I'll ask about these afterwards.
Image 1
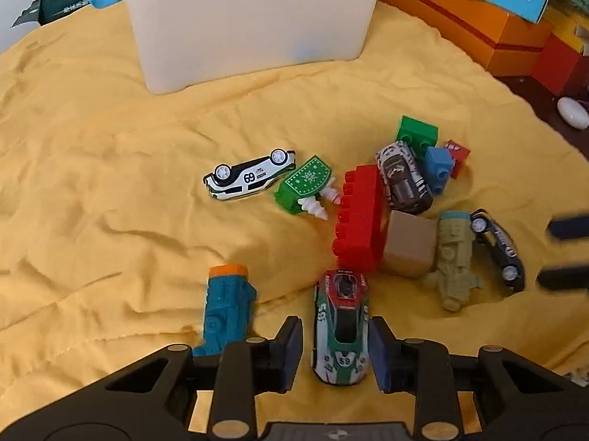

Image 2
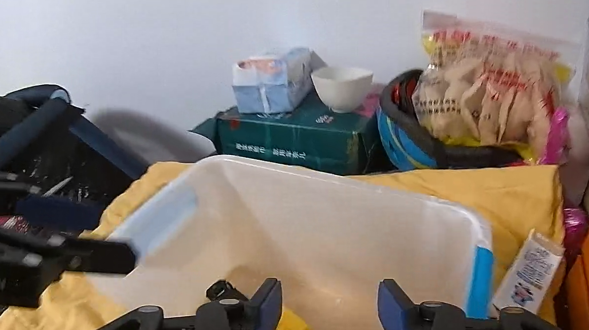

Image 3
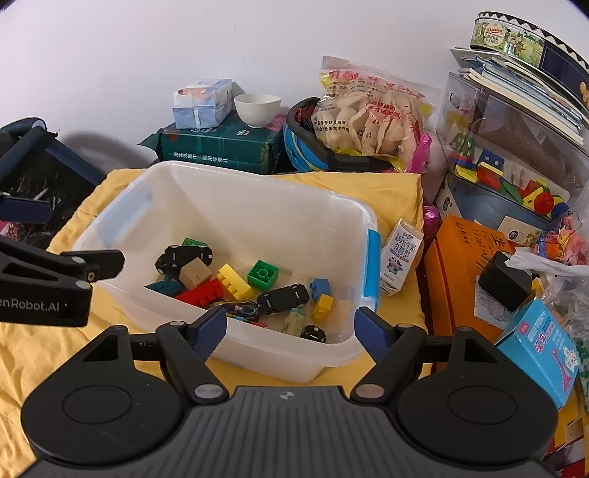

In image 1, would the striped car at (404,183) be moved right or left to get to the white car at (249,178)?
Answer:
left
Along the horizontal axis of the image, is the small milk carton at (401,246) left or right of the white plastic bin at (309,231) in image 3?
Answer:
right
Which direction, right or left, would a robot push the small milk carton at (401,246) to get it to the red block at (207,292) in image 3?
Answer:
left
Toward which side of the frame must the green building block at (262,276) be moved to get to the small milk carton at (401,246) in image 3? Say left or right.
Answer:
right
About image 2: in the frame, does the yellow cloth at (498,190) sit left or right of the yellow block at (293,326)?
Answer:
right
